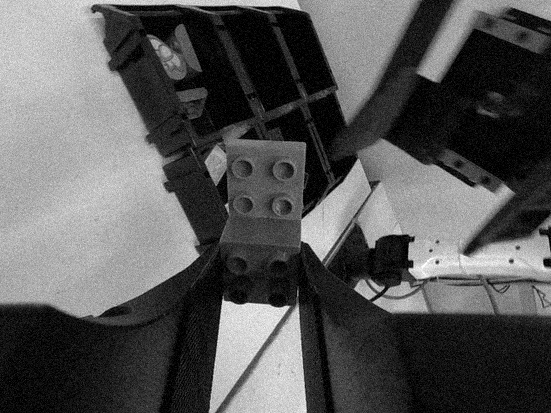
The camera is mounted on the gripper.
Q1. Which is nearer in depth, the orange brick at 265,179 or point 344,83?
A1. the orange brick at 265,179

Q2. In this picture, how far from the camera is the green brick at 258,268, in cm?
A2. about 13.2 centimeters

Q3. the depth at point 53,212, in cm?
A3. about 31.8 centimeters

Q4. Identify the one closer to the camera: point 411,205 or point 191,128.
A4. point 191,128

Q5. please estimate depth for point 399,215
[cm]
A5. about 90.0 centimeters

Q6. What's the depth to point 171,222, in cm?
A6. about 41.2 centimeters

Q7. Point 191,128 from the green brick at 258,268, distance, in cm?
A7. about 25.8 centimeters

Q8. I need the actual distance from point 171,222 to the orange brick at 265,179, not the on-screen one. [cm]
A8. about 30.4 centimeters

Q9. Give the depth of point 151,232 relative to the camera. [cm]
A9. about 39.1 centimeters

